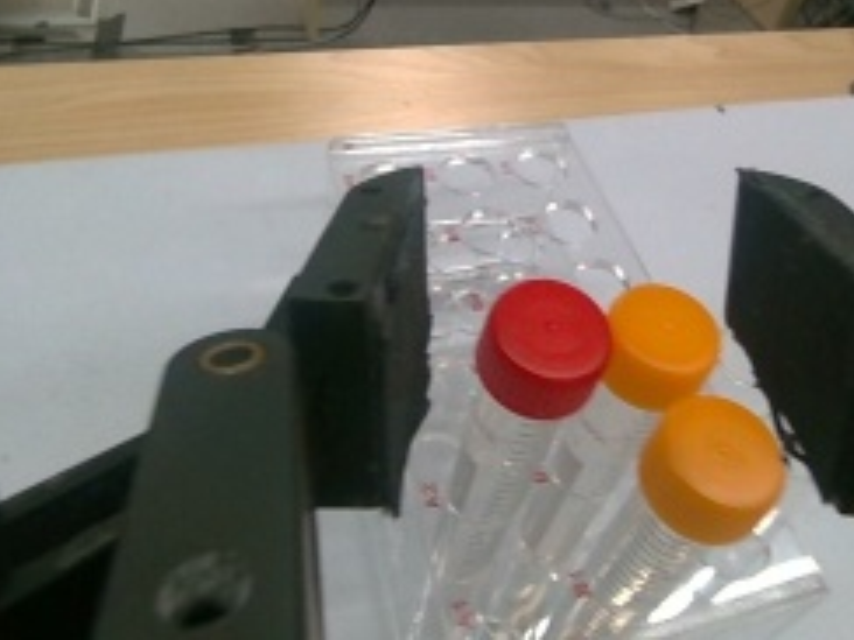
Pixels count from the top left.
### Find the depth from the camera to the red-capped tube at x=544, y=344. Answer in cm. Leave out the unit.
11.8

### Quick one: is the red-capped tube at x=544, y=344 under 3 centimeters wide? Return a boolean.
True

